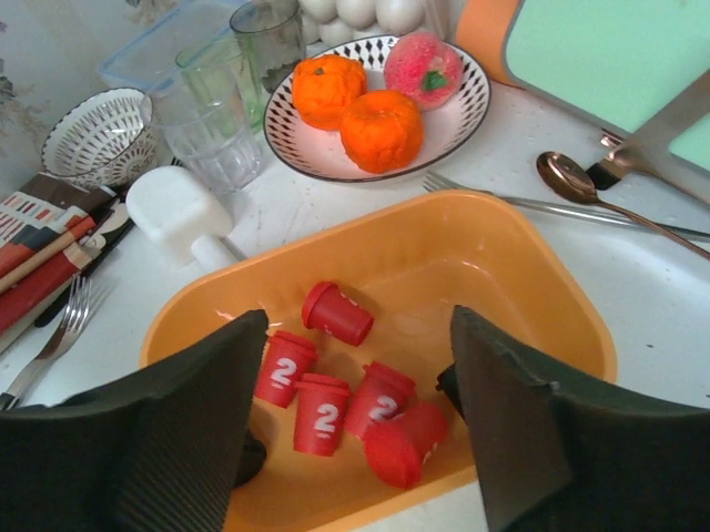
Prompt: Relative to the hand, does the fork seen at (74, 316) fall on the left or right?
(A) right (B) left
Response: B

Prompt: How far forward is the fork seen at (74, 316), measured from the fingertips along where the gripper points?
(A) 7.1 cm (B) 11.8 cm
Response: B

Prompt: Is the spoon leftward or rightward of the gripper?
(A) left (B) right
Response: B

